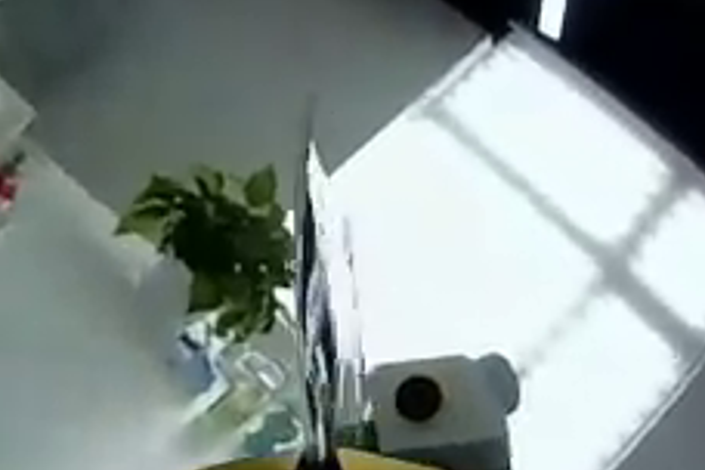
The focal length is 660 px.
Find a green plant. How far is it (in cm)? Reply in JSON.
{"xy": [214, 221], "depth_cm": 125.4}
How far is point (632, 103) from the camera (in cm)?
280.3
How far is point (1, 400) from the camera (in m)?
0.467
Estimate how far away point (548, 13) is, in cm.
255.2
